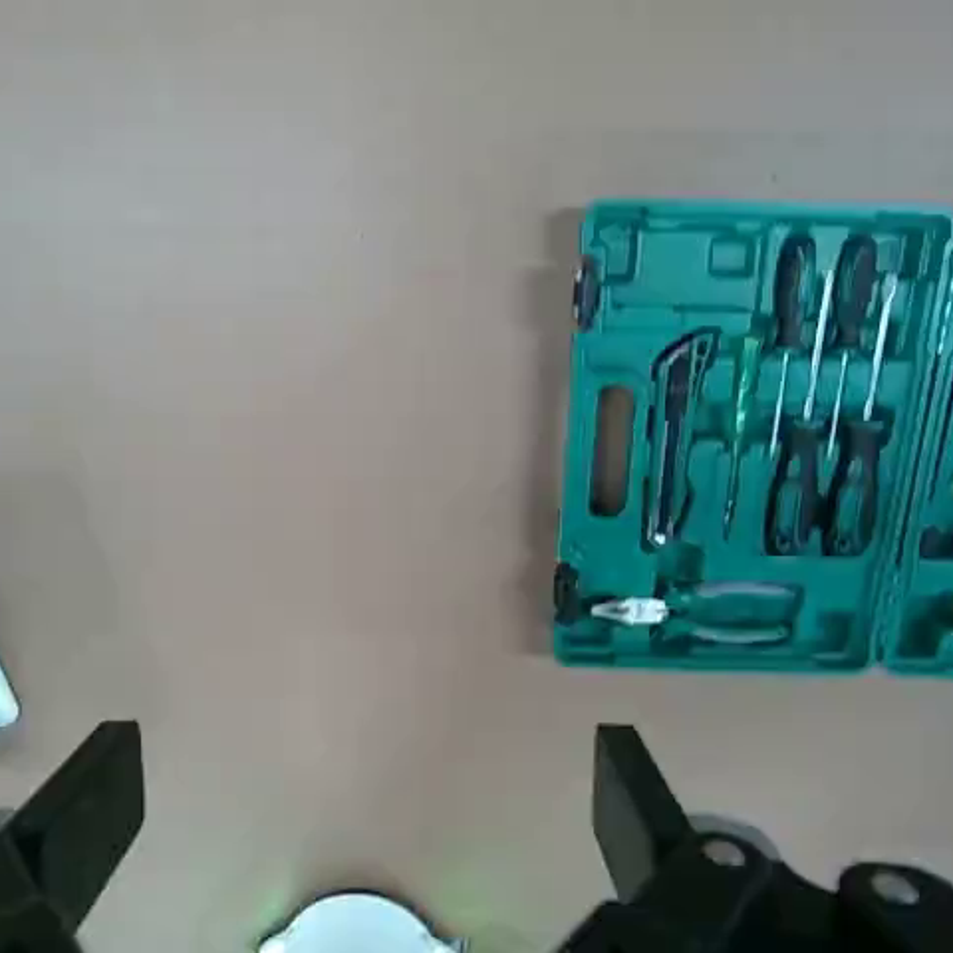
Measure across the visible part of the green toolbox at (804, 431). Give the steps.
Physical size ≈ 35.3 cm
Edges: (798, 669), (810, 206)
Size in pixels = sqrt((810 - 798)^2 + (669 - 206)^2) = 463 px
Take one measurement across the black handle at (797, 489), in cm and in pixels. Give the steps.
Physical size ≈ 10.1 cm
Edges: (783, 555), (812, 427)
Size in pixels = sqrt((812 - 783)^2 + (555 - 427)^2) = 131 px
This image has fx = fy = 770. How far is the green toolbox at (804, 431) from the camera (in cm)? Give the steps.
Depth = focal length * physical size / size in pixels = 770 * 35.3 / 463 = 58.7 cm
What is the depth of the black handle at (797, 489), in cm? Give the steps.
Depth = focal length * physical size / size in pixels = 770 * 10.1 / 131 = 59.4 cm
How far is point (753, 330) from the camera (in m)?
0.557
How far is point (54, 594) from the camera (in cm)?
64.7
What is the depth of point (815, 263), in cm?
54.1
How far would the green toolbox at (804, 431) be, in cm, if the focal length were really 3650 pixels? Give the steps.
Depth = focal length * physical size / size in pixels = 3650 * 35.3 / 463 = 278.3 cm
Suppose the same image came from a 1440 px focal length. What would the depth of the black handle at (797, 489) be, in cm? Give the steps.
Depth = focal length * physical size / size in pixels = 1440 * 10.1 / 131 = 111.0 cm
